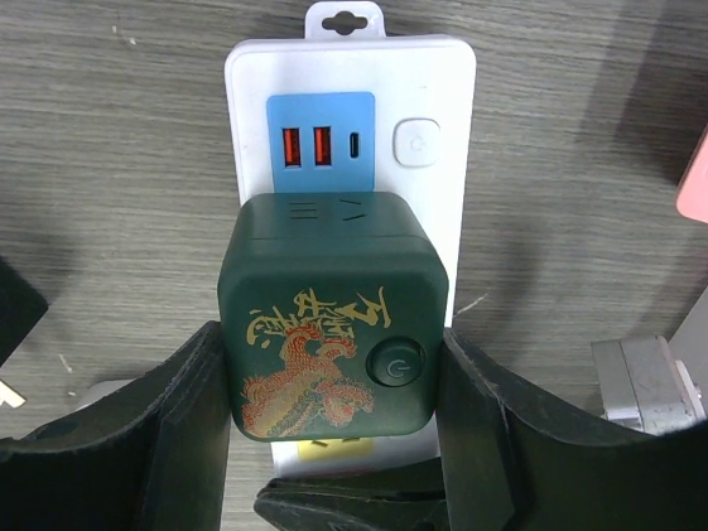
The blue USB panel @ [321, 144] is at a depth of 6.1 in.
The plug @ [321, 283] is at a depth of 4.5 in.
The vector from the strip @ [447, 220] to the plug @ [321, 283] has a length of 2.9 in.
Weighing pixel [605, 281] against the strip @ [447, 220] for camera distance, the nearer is the strip @ [447, 220].
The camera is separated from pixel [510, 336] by 9.7 in.
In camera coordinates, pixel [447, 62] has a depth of 5.8 in.
